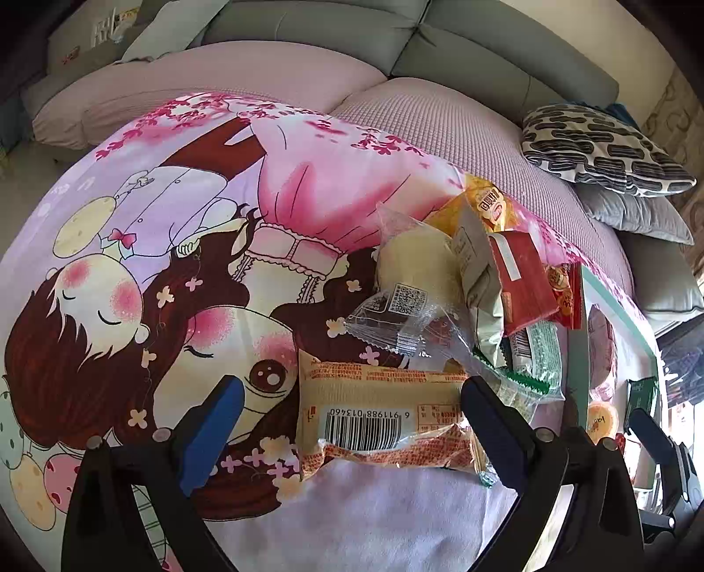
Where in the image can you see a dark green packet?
[642,398]

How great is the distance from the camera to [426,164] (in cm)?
27.0

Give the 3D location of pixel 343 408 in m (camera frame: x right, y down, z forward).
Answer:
(-0.003, 0.045, 0.109)

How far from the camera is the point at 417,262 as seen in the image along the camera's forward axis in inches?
5.59

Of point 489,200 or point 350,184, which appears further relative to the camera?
point 350,184

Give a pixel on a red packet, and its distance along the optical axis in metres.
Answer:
[523,281], 0.153 metres

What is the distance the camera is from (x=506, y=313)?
0.15 m

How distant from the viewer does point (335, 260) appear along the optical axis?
18.0cm

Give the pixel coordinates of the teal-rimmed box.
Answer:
(616, 303)

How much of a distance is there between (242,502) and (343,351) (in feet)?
0.34

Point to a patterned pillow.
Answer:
(603,147)

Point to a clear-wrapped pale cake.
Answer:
(408,268)

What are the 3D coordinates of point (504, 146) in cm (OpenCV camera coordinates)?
(27.8, -28.4, 37.0)

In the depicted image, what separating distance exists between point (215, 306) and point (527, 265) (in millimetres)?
202

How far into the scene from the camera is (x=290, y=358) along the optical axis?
145mm

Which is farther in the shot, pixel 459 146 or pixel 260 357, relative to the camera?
pixel 459 146

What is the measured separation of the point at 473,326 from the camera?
13.2 cm

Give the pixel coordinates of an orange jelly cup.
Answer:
[602, 419]

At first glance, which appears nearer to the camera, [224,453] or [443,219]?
[224,453]

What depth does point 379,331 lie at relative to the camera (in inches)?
5.69

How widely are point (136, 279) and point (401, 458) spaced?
0.19m

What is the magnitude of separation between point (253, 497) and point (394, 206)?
0.771 ft

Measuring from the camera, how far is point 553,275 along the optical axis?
0.563 feet
